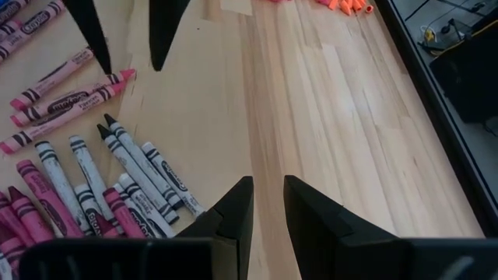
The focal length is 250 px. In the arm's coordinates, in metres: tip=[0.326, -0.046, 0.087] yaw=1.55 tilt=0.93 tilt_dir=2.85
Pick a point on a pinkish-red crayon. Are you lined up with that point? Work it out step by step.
Pinkish-red crayon: pixel (23, 206)
Spot straight below the gripper: (218, 227)
Error right in the picture ~ -0.120 m
Error up in the picture ~ 0.002 m
Picture right, in the arm's axes = (cos(yaw), sin(yaw)) = (cos(1.55), sin(1.55)) = (0.021, 1.000)
Picture up, in the arm's axes = (-sin(yaw), cos(yaw)) = (-1.000, 0.021)
Move = error right * picture right + error up * picture up = -0.120 * (0.021, 1.000) + 0.002 * (-1.000, 0.021) = (-0.005, -0.120) m
Target = tip + move = (0.326, -0.046) + (-0.005, -0.120) = (0.321, -0.166) m
Length of the move = sqrt((-0.005)**2 + (-0.120)**2) = 0.120 m
Lined up (within 0.02 m)? 0.120 >= 0.02, so no
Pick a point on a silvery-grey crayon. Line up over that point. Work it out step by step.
Silvery-grey crayon: pixel (152, 155)
Spot straight below the gripper: (218, 227)
Error right in the picture ~ -0.055 m
Error up in the picture ~ 0.048 m
Picture right, in the arm's axes = (cos(yaw), sin(yaw)) = (cos(1.55), sin(1.55)) = (0.021, 1.000)
Picture up, in the arm's axes = (-sin(yaw), cos(yaw)) = (-1.000, 0.021)
Move = error right * picture right + error up * picture up = -0.055 * (0.021, 1.000) + 0.048 * (-1.000, 0.021) = (-0.049, -0.054) m
Target = tip + move = (0.326, -0.046) + (-0.049, -0.054) = (0.277, -0.100) m
Length of the move = sqrt((-0.049)**2 + (-0.054)**2) = 0.073 m
Already lined up (within 0.02 m)? 0.073 >= 0.02, so no
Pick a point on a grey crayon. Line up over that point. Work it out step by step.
Grey crayon: pixel (163, 187)
Spot straight below the gripper: (218, 227)
Error right in the picture ~ -0.044 m
Error up in the picture ~ 0.024 m
Picture right, in the arm's axes = (cos(yaw), sin(yaw)) = (cos(1.55), sin(1.55)) = (0.021, 1.000)
Picture up, in the arm's axes = (-sin(yaw), cos(yaw)) = (-1.000, 0.021)
Move = error right * picture right + error up * picture up = -0.044 * (0.021, 1.000) + 0.024 * (-1.000, 0.021) = (-0.025, -0.043) m
Target = tip + move = (0.326, -0.046) + (-0.025, -0.043) = (0.301, -0.089) m
Length of the move = sqrt((-0.025)**2 + (-0.043)**2) = 0.050 m
Already lined up (within 0.02 m)? 0.050 >= 0.02, so no
